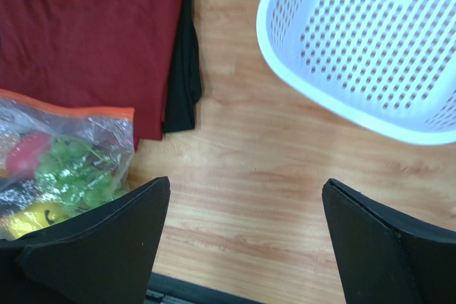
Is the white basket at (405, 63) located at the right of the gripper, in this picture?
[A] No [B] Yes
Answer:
B
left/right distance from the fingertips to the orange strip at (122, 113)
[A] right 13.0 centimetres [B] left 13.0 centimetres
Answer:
B
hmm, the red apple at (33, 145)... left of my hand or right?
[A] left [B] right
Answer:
A
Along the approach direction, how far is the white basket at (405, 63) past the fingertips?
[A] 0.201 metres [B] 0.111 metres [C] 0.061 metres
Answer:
A
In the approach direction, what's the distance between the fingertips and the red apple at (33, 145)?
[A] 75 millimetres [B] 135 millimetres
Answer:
B
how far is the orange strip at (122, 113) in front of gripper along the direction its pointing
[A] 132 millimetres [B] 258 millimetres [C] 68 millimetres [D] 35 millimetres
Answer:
A
